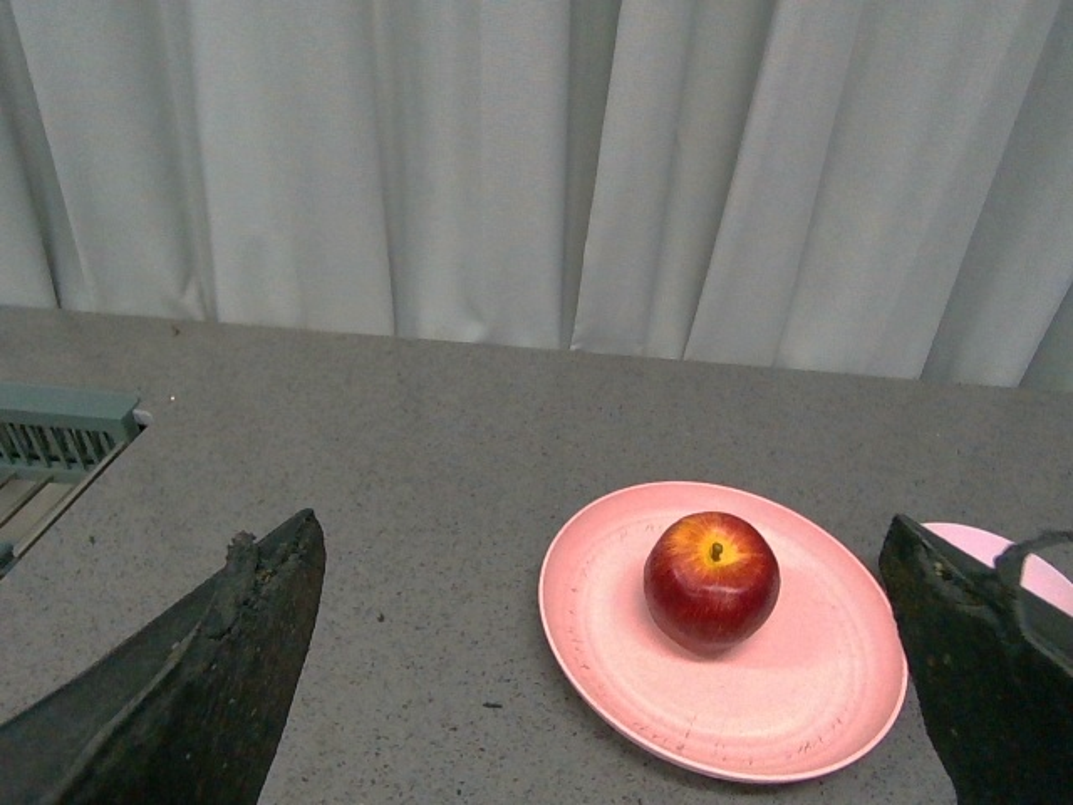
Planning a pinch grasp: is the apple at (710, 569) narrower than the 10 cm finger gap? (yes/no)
yes
